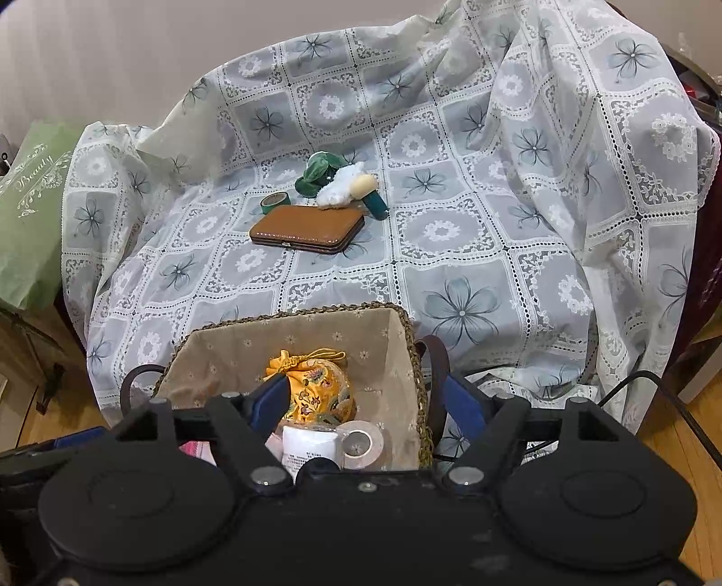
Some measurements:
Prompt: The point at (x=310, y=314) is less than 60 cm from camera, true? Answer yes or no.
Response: Yes

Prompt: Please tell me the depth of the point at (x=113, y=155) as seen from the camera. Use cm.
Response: Around 48 cm.

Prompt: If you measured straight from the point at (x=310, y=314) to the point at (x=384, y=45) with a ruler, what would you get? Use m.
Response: Just about 0.47 m.

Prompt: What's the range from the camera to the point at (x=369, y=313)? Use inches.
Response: The depth is 12 in.

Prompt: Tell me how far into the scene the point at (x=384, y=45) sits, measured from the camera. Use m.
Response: It's about 0.45 m away.

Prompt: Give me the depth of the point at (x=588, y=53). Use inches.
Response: The camera is 10 in from the point at (x=588, y=53).

